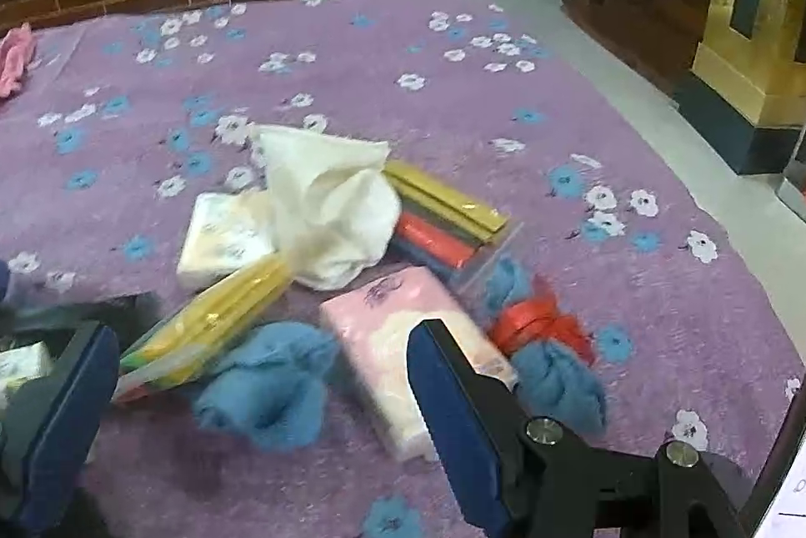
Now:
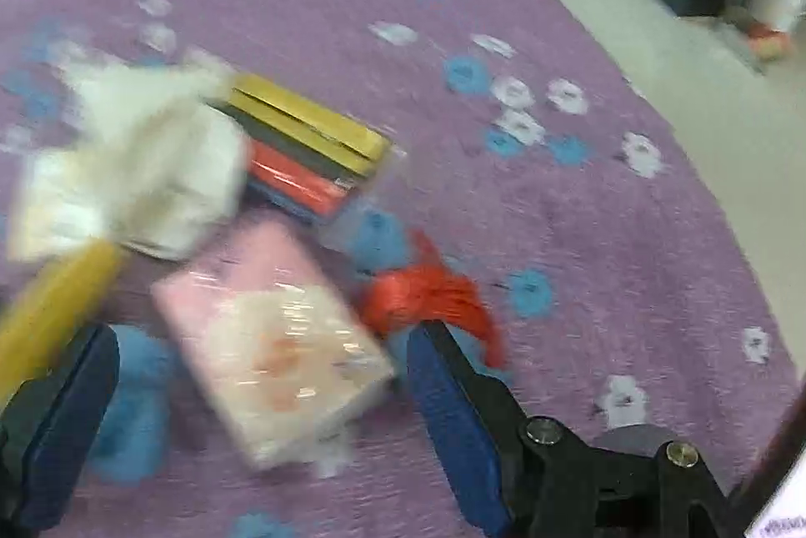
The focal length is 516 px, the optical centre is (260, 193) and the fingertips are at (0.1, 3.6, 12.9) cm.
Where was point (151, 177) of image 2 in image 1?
[327, 217]
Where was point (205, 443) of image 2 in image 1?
[349, 436]
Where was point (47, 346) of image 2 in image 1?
[231, 334]
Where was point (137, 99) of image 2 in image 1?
[319, 154]
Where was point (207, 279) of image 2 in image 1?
[365, 302]
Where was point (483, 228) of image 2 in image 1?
[577, 294]
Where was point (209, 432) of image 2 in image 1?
[353, 426]
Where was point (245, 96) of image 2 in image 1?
[391, 176]
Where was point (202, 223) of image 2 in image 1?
[356, 264]
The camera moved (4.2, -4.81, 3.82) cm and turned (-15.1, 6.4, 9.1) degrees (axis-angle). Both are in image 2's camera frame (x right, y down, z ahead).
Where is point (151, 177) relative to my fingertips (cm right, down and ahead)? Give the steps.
In image 1: (327, 217)
Lens distortion: small
Corrected for the turn = (327, 217) rotated by (15.1, -6.4, -9.1) degrees = (262, 73)
Disparity in x = 262 - 151 = 111 px
Pixels from centre = 262 - 260 = 2 px
Depth = (focal length * move right - pixels from centre * move ahead) / disparity = (516 * 4.2 - 2 * 3.82) / 111 = (2167.2 - 7.64) / 111 = 2159.56 / 111 = 19.5 cm
Right of the camera = (x - centre x) * depth / focal length = (151 - 260) * 19.5 / 516 = -4.1 cm
Down from the camera = (y - centre y) * depth / focal length = (177 - 193) * 19.5 / 516 = -0.6 cm
From the fingertips = (right, down, depth) - fingertips = (-4.1, -0.6, 19.5) - (0.1, 3.6, 12.9) = (-4.2, -4.2, 6.6) cm
Between the fingers? no
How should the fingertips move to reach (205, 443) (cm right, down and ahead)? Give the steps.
In image 1: (349, 436)
Lens distortion: large, but it has little effect on this depth
Corrected for the turn = (349, 436) rotated by (15.1, -6.4, -9.1) degrees = (309, 272)
Disparity in y = 272 - 443 = -171 px
Pixels from centre = 272 - 193 = 79 px
Depth = (focal length * move down - pixels from centre * move ahead) / disparity = (516 * (-4.81) - 79 * 3.82) / (-171) = (-2481.96 - 301.78) / (-171) = -2783.74 / (-171) = 16.3 cm
Right of the camera ~ -1.9 cm
Down from the camera ~ 8.6 cm
From the fingertips = (right, down, depth) - fingertips = (-1.9, 8.6, 16.3) - (0.1, 3.6, 12.9) = (-2.0, 5.0, 3.4) cm
Between the fingers? no
